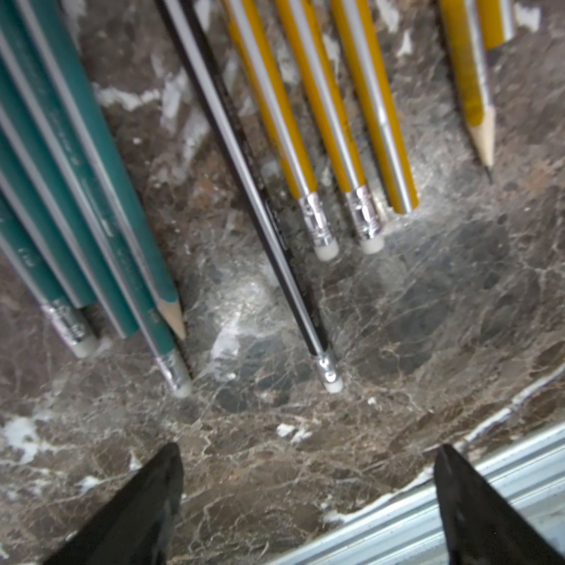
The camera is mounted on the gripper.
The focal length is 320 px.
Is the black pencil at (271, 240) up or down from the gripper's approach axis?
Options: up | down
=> up
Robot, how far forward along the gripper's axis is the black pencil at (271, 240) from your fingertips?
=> 2.2 cm
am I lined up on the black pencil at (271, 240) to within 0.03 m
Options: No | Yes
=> No
